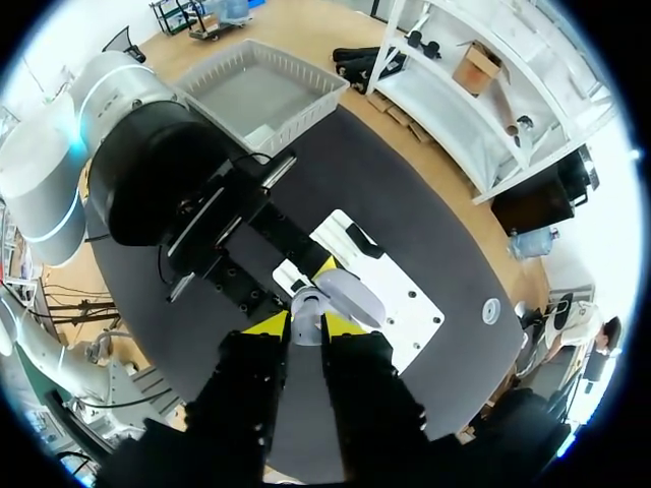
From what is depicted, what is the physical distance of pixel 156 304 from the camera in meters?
0.312

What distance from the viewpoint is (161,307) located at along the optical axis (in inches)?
12.31

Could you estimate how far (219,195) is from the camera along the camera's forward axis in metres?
0.119

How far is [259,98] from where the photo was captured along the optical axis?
1.343 ft

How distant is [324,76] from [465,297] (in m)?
0.547

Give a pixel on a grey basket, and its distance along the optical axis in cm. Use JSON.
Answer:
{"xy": [255, 92], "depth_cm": 41.3}

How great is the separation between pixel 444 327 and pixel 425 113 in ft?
4.760

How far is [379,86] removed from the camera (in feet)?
3.968

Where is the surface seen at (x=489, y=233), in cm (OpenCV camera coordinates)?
(131.4, -2.9, 120.0)

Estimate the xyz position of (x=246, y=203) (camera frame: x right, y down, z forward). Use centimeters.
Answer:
(-4.0, -2.0, 12.4)

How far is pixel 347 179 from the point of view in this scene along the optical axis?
1.249ft

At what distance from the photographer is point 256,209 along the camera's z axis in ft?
0.407

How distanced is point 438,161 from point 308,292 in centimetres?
157.1

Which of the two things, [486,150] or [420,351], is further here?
[486,150]

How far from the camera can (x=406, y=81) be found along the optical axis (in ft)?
4.054

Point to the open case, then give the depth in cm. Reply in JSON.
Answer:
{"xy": [341, 297], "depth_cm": 11.8}

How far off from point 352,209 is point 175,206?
1.031ft

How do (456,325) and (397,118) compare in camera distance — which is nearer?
(456,325)

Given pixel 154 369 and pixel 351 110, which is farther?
pixel 351 110
